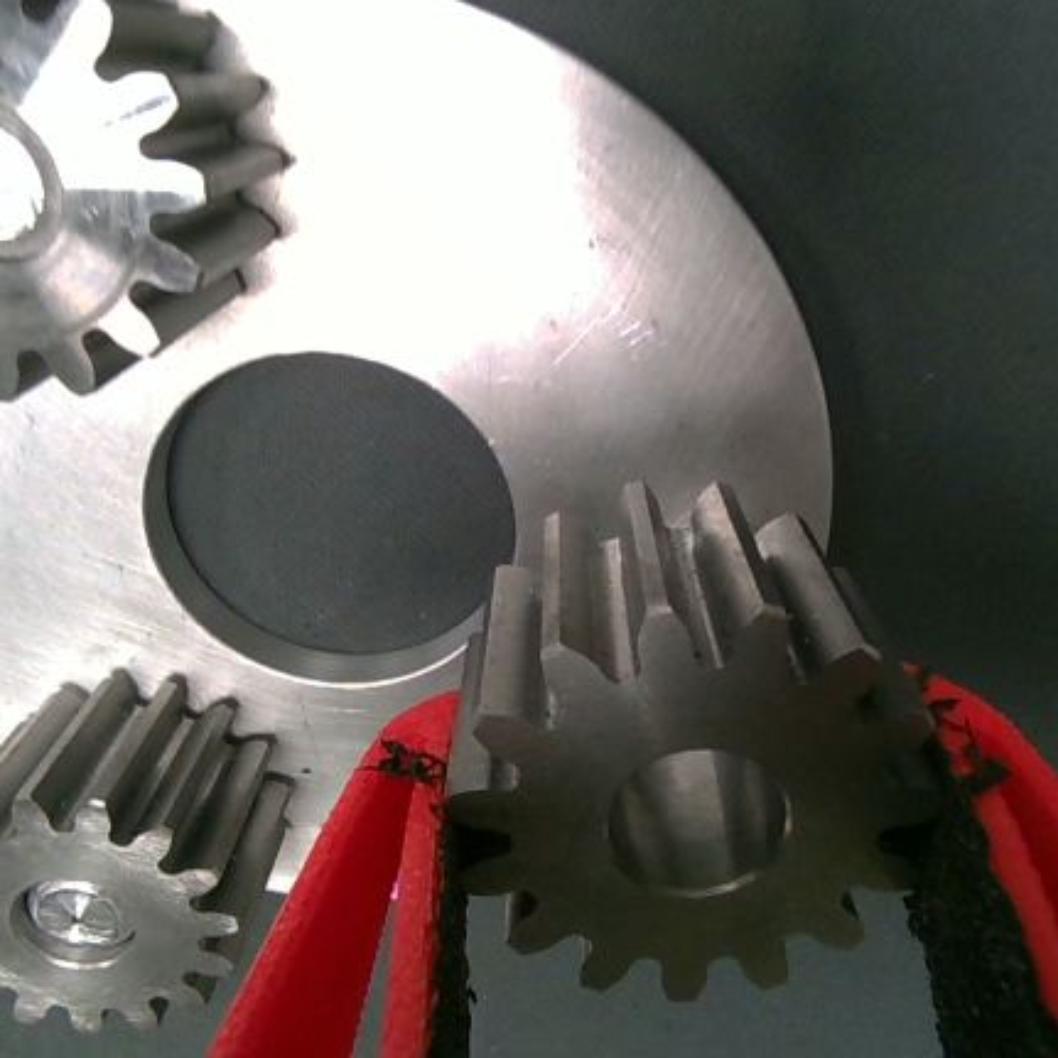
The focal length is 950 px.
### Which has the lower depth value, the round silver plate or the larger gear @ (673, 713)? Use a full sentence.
The round silver plate and the larger gear @ (673, 713) differ in depth, and the closer of them is the larger gear.

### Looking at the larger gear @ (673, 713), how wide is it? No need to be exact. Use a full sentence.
Edge to edge, the larger gear @ (673, 713) spans 38mm.

